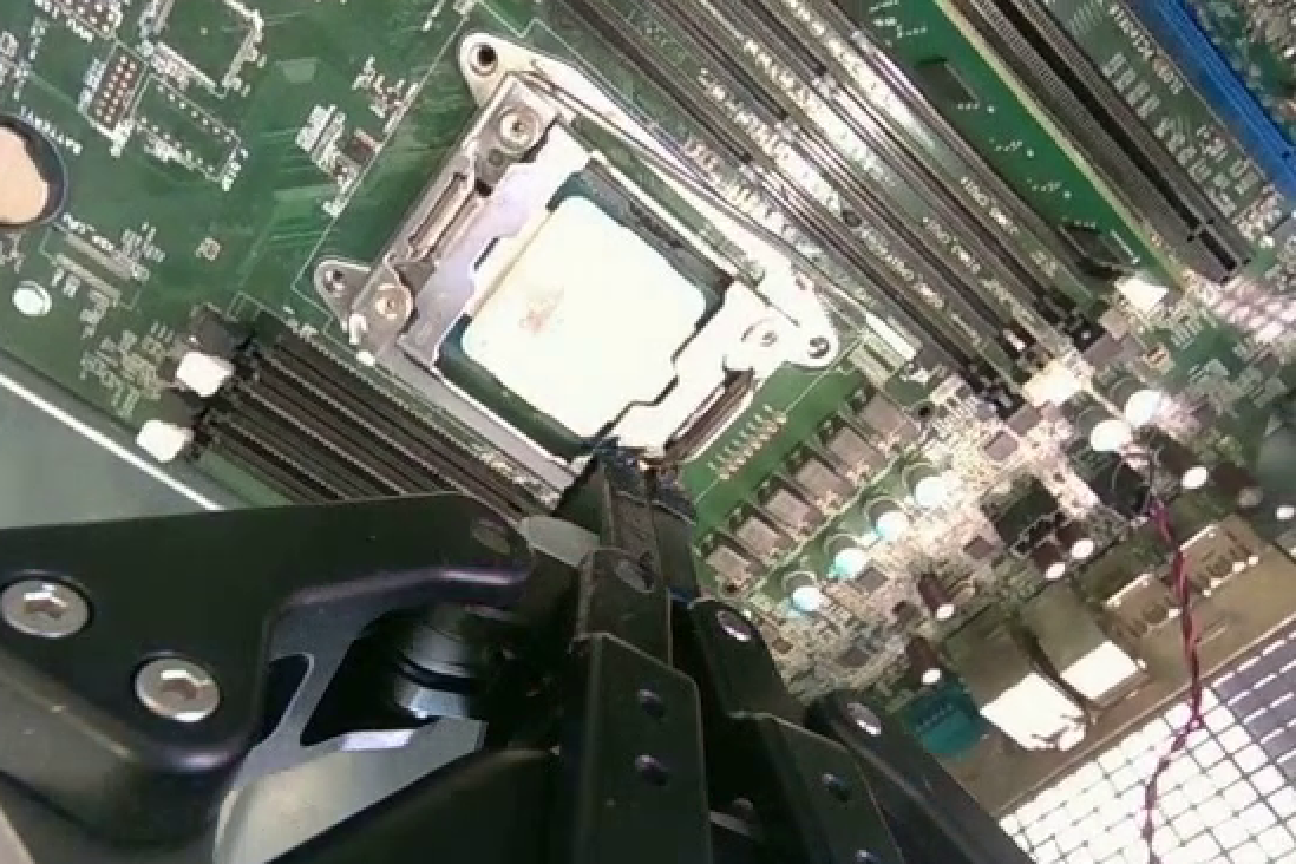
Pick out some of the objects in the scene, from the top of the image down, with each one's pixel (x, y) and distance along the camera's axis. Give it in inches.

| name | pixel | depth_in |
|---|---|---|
| black memory slot | [312, 383] | 8.5 |
| black memory slot | [220, 437] | 8.7 |
| black memory slot | [312, 452] | 8.9 |
| black memory slot | [395, 475] | 9.1 |

